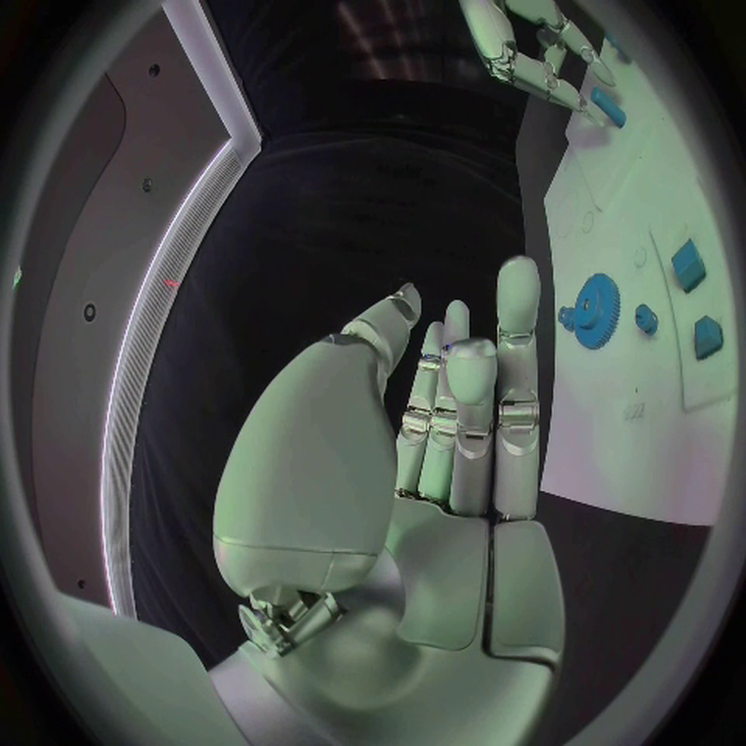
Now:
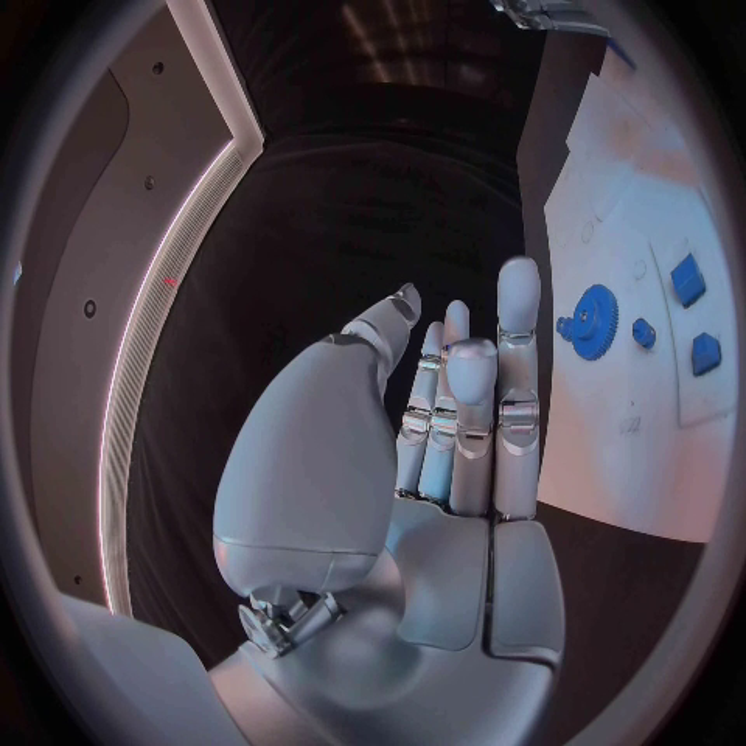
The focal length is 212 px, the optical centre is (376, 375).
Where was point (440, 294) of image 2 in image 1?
[440, 292]
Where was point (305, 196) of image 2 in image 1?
[303, 194]
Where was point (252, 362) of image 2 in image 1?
[252, 362]
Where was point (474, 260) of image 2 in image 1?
[474, 255]
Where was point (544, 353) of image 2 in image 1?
[546, 346]
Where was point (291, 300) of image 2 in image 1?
[290, 299]
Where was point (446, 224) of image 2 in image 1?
[445, 219]
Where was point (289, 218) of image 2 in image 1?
[288, 217]
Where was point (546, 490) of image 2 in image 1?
[548, 481]
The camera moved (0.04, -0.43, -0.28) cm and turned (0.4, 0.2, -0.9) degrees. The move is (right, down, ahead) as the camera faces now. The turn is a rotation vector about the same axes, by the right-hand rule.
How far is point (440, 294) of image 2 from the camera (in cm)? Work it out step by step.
Match in image 1: (440, 292)
Lens distortion: too large to triangulate
Depth ~ 68.9 cm
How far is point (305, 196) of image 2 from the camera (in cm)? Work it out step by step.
Match in image 1: (303, 194)
Lens distortion: too large to triangulate
Depth ~ 88.5 cm
